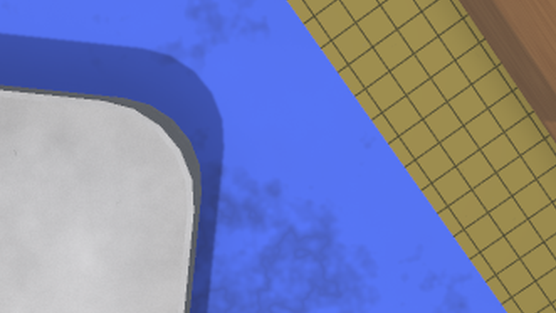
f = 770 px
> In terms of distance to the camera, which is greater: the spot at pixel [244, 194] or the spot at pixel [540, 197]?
the spot at pixel [540, 197]
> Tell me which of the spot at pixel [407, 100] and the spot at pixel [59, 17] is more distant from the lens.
the spot at pixel [407, 100]
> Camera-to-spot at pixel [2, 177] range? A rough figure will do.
about 392 millimetres
